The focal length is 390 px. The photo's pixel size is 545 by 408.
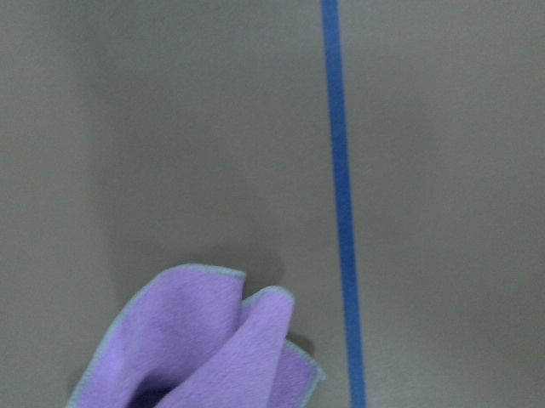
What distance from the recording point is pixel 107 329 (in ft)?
0.851

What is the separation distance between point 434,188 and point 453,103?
0.053 meters

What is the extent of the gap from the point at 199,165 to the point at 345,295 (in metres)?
0.124

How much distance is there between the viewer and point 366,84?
240 millimetres

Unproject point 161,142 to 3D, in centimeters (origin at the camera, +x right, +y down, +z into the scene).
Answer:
(-7.1, -3.8, 24.8)

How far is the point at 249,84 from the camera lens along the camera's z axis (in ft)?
0.795

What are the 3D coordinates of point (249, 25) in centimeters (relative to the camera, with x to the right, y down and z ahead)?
(-1.5, -10.8, 23.9)

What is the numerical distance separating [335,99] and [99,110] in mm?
147

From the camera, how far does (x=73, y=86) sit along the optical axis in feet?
0.809

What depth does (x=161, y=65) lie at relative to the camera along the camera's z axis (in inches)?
9.58

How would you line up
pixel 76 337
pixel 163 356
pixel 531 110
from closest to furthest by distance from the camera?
pixel 163 356
pixel 531 110
pixel 76 337

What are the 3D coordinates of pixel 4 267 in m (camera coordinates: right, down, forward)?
(-0.177, 0.043, 0.259)

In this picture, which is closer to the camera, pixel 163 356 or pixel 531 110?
pixel 163 356

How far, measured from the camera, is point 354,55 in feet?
0.784

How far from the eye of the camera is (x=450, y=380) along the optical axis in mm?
254

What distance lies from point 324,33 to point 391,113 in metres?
0.063

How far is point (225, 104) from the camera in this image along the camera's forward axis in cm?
24.4

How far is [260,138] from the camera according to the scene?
0.803ft

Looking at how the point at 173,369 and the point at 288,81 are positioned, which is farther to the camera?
the point at 288,81

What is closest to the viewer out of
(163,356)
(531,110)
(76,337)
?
(163,356)

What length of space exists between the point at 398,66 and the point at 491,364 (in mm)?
198

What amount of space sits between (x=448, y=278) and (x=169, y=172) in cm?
18.8

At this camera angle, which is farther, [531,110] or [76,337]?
[76,337]
